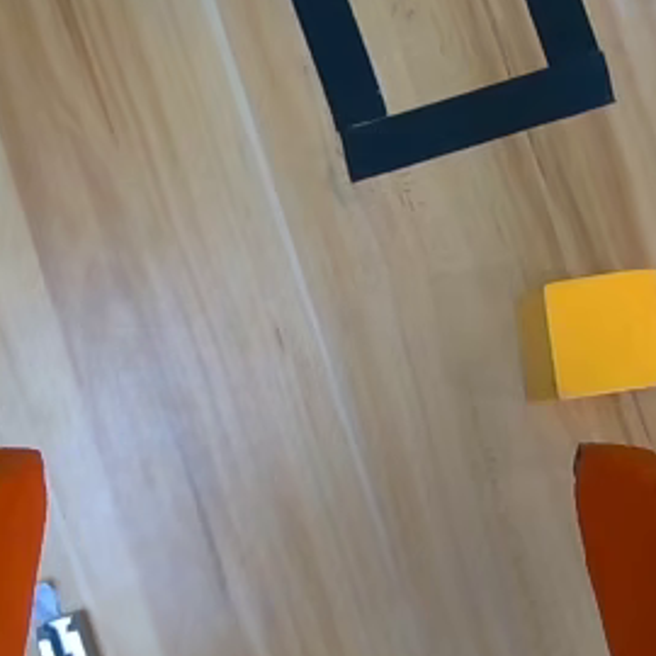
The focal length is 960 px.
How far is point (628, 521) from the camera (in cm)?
13.1
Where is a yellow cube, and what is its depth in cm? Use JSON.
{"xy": [611, 346], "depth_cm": 31.0}
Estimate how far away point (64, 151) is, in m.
0.354
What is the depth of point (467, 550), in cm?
35.1
